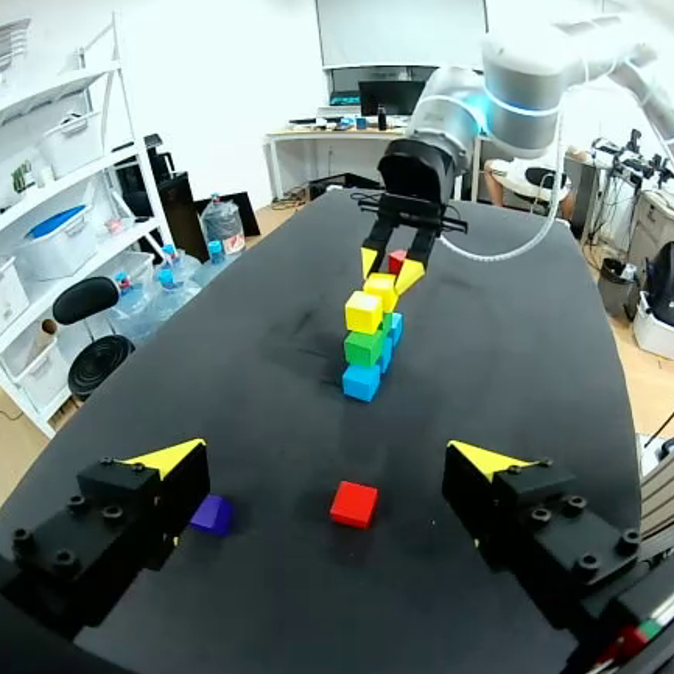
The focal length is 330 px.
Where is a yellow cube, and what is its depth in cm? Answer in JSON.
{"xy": [363, 310], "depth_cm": 32.0}
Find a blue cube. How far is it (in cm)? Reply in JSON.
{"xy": [360, 382], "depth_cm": 32.6}
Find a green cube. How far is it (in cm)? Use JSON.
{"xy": [363, 349], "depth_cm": 32.4}
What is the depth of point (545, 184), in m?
1.620
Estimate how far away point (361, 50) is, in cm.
243.7
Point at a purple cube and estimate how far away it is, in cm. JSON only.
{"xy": [210, 517], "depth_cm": 22.5}
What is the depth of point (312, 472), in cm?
28.5
